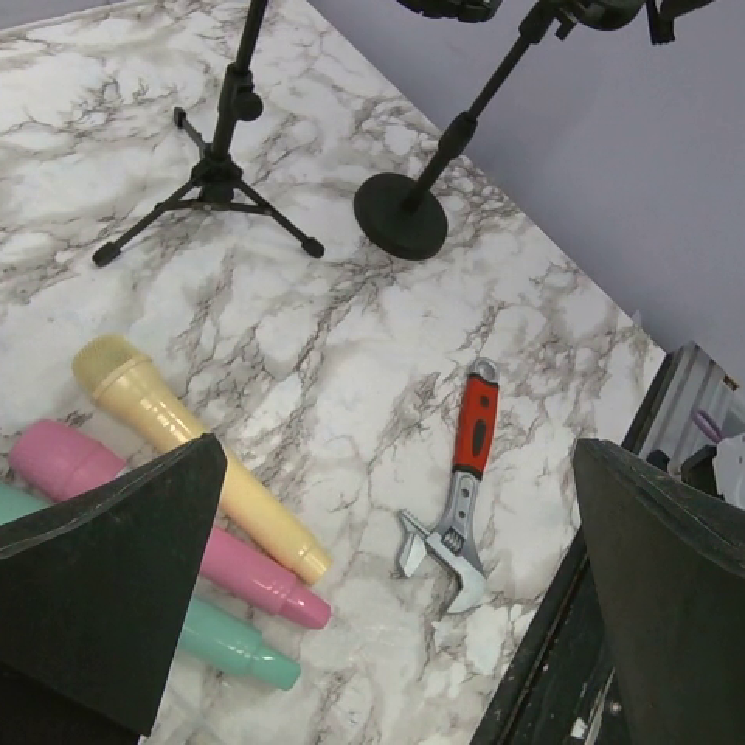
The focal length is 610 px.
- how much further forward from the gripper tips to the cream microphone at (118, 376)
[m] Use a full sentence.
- The axial distance from the jaws to the cream microphone at (118, 376) is 0.19m.
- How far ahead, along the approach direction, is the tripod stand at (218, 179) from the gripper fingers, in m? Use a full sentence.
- The approach-axis offset between the TCP and the tripod stand at (218, 179) is 0.38m.
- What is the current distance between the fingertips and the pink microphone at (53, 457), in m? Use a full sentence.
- From the end effector fingertips to the pink microphone at (53, 457) it is 0.32m.
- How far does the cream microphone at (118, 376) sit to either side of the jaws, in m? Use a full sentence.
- The lateral move that lines the hand up with the cream microphone at (118, 376) is 0.20m to the left.
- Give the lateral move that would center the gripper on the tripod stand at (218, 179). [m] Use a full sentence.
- In the left-right direction, the tripod stand at (218, 179) is displaced from the claw by 0.17m to the left.
